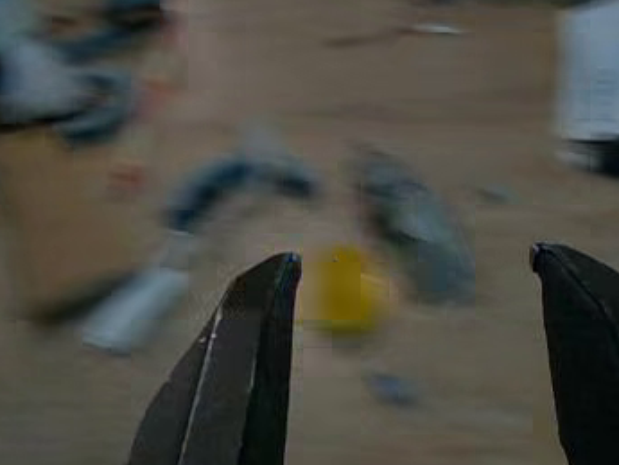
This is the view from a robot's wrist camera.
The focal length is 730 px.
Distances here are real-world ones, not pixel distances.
Work out how far pixel (x=555, y=193) is from pixel (x=374, y=271). A rough figure will do. Write numbers in words.
nine centimetres

Depth to the small yellow scrap seen at (x=347, y=289), please. A rough figure will do. Write numbers in words.
twenty-six centimetres

Where along the depth axis is pixel (x=374, y=271), counting from the camera? A rough figure will do. Write numbers in words.
twenty-seven centimetres

